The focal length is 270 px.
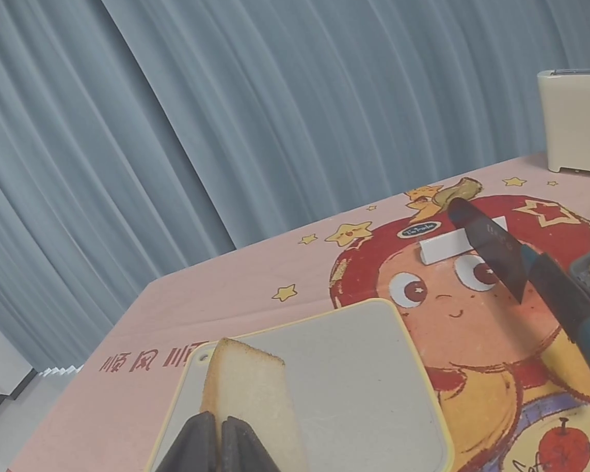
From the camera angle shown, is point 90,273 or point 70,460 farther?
point 90,273

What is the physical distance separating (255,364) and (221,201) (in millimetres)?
989

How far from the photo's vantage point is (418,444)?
0.481 feet

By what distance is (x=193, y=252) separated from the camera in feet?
3.79

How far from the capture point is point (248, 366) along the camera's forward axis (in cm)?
10.0

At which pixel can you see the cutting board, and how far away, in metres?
[360,381], 0.208 metres

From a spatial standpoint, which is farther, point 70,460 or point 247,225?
point 247,225

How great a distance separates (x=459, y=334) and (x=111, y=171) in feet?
4.29

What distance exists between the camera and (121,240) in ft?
3.88

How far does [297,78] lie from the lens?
2.897ft

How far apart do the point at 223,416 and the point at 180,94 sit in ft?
3.54

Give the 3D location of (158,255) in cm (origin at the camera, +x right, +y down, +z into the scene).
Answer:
(-65.9, 8.4, 119.0)

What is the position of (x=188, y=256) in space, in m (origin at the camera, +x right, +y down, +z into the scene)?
(-0.487, 0.089, 1.166)

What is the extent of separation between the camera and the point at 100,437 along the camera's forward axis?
0.683 feet

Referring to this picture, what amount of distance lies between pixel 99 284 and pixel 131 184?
2.320ft

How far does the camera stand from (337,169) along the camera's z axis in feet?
3.30

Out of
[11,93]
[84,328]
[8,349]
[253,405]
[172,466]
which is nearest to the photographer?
[172,466]

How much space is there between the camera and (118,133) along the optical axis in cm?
93.5

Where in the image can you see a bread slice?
(252,392)
